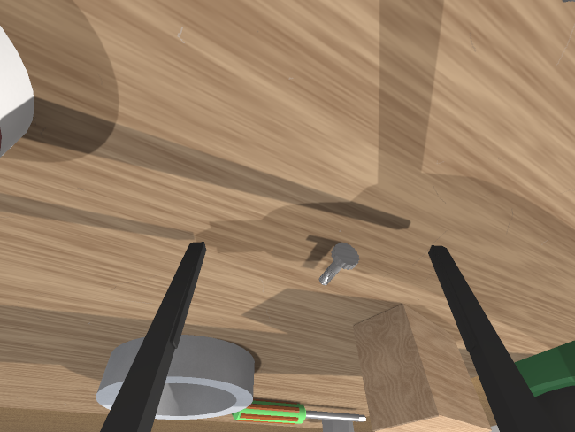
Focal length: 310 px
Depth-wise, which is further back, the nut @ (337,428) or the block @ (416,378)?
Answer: The nut
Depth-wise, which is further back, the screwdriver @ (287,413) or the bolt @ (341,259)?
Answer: The screwdriver
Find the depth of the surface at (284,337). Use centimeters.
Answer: 20.1 centimeters
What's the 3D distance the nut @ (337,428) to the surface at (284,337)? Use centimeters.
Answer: 22.7 centimeters
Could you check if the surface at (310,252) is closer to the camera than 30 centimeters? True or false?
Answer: True
